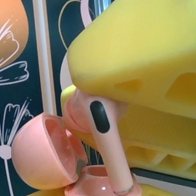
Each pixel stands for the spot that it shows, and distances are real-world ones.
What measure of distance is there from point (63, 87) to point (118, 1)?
2.126ft

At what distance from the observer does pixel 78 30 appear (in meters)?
0.773

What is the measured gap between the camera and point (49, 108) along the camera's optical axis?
66.2 centimetres

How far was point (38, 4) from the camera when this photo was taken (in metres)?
0.659

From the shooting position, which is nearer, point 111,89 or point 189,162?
point 111,89

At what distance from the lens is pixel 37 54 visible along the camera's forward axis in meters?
0.645

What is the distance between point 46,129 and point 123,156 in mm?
31

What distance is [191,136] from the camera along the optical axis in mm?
86

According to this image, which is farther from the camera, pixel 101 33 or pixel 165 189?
pixel 165 189

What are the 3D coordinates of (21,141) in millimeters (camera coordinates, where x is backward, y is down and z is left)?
(-77, 13, 23)

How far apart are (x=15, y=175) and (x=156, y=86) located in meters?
0.578

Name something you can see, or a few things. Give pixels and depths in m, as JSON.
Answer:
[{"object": "salmon-pink earbud", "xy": [112, 161], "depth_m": 0.063}]

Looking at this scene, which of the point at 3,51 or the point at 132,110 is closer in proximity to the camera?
the point at 132,110

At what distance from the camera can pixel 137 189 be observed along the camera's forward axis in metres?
0.070

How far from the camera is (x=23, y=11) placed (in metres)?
0.621

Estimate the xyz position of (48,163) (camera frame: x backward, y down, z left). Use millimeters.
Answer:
(-74, 19, 15)

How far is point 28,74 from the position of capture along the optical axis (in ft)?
2.026
